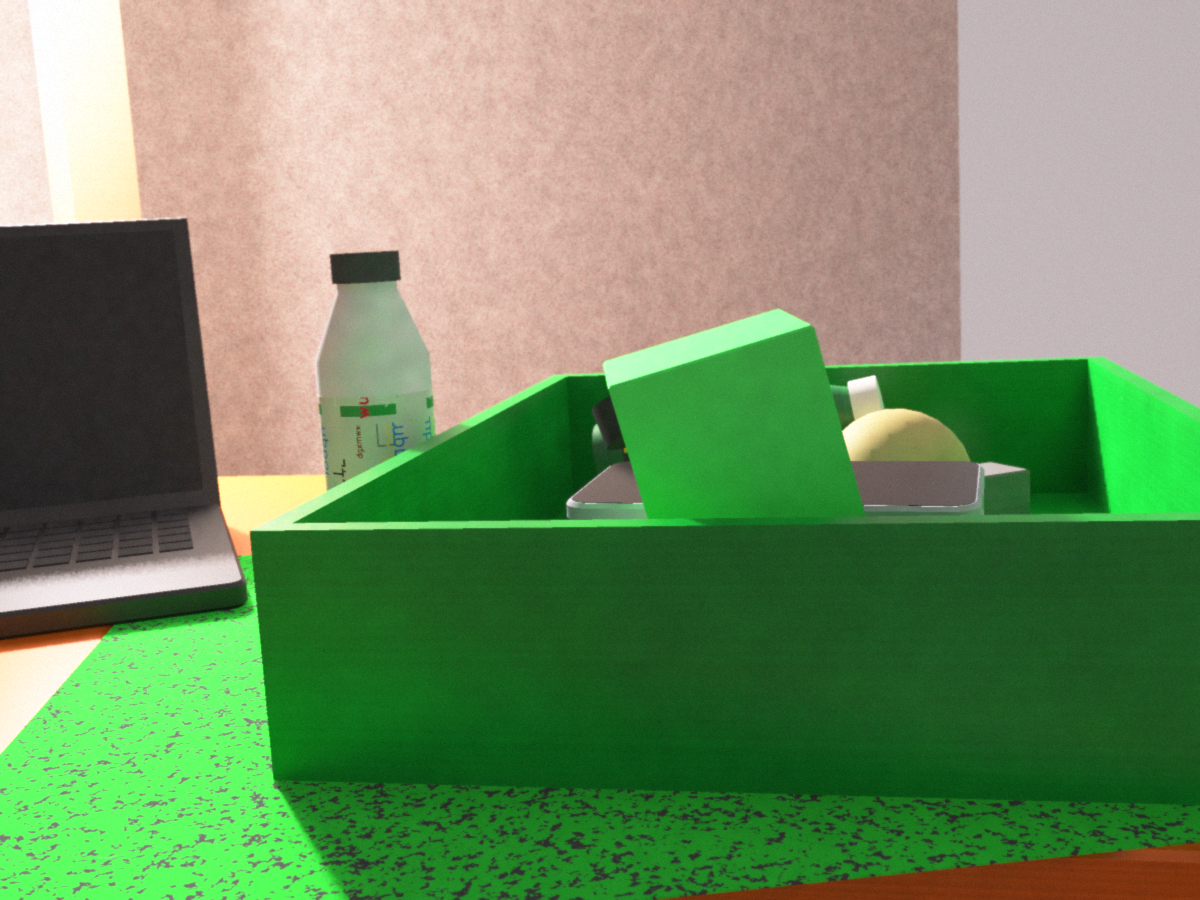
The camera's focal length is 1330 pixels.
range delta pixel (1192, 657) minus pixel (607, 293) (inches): -164.7
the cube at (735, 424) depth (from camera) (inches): 15.2
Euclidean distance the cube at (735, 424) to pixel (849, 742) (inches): 3.7
